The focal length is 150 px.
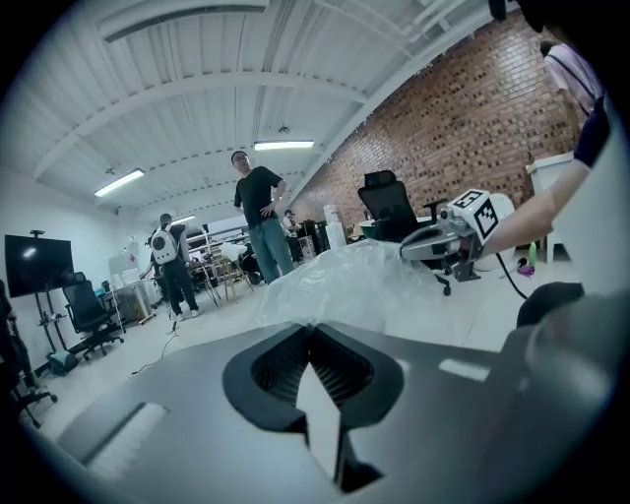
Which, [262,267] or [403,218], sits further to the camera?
[262,267]

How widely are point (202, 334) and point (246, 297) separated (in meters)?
1.015

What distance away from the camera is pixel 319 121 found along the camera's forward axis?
2.481m

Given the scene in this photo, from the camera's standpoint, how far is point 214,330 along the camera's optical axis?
4.170 ft

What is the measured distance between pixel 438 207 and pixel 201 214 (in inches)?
268.71

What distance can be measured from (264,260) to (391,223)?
133.2 cm

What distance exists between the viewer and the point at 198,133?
181.2cm

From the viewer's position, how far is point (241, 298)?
2235 millimetres

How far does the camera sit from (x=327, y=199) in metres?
3.915

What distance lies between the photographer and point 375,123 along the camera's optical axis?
1.957 meters

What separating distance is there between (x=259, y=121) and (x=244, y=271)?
303.4cm

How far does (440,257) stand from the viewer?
0.208m

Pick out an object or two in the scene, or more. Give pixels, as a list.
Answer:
- bag [345, 280]

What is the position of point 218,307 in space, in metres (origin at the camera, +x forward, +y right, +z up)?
(2.017, -1.454, -0.899)

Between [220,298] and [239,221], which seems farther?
[239,221]

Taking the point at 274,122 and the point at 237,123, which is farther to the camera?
the point at 274,122

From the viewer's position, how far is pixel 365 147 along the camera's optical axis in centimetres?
233.3

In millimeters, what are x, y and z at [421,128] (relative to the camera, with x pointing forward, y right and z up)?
(1382, 1486, 1641)
